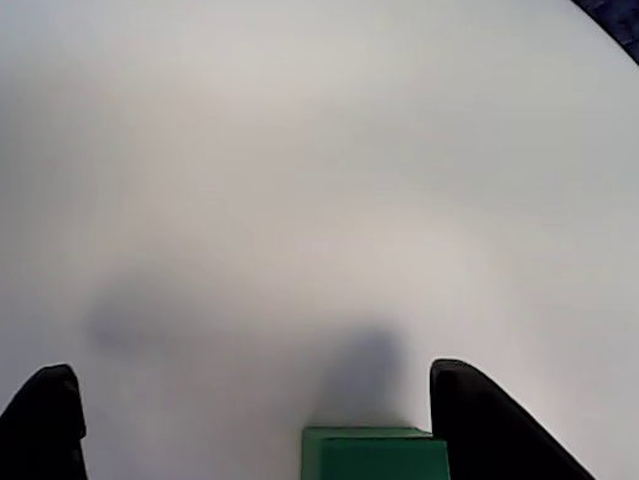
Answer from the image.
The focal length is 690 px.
Input: Which has the lower depth value, the surface at (297, 402) or the green cube at pixel (375, 479)? Reply in plain English.
Output: The closer one is the green cube at pixel (375, 479).
Input: How far from the camera would you say the surface at (118, 397) is in m? Reply in plain English.
Output: 0.127m, roughly.
Input: Looking at this photo, what's the depth of the surface at (176, 223) in m? Reply in plain English.
Output: 0.135m, roughly.
Input: Estimate the camera's range to the surface at (289, 336). Give it in m. Reply in plain English.
Output: Close to 0.135m.
Input: Under 0.1m from the camera, the surface at (206, 192)? Answer yes or no.
Output: No.
Input: Estimate how far from the lens the surface at (399, 345) is. Give it in m. Reply in plain English.
Output: It's roughly 0.136m from the lens.
Input: What distance separates the surface at (53, 263) from the camera in m? Reply in plain English.
Output: Estimated at 0.129m.
Input: what's the real distance the green cube at pixel (375, 479) to the surface at (289, 336)
Give it in m. Reply in plain English.
Output: Somewhere around 0.037m.
